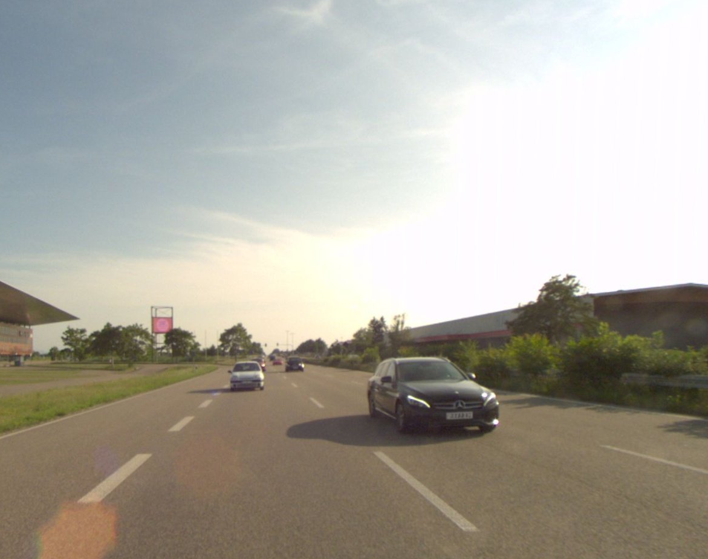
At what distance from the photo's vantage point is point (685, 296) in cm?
8002

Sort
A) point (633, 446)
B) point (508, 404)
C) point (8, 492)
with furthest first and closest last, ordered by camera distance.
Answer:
point (508, 404) → point (633, 446) → point (8, 492)

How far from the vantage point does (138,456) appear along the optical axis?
8830mm

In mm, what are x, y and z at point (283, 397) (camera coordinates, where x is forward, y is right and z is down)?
(21705, -2967, 4761)

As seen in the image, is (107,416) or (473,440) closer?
(473,440)

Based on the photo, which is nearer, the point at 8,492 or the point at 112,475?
the point at 8,492

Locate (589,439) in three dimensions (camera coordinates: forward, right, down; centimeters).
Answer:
(1038, 410, 292)

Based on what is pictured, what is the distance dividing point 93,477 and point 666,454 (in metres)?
8.66

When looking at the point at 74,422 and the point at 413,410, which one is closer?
the point at 413,410

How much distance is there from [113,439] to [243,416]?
449 centimetres

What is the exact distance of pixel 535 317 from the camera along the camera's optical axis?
63.9 meters

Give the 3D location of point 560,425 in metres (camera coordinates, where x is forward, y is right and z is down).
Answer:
(12.37, 4.30, 3.19)

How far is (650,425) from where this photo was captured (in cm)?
1212

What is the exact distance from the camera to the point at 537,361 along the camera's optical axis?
2190 centimetres

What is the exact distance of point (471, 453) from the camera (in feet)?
29.4

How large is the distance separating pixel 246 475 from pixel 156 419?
334 inches

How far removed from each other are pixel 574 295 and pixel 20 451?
6274 centimetres

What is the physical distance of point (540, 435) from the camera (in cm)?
1098

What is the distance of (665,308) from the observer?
86.8 m

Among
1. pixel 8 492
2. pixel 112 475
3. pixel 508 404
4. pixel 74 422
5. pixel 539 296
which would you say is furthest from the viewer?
pixel 539 296

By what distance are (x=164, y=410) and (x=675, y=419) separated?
46.2 feet

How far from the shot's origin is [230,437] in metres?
11.0

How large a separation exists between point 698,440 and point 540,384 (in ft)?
38.5
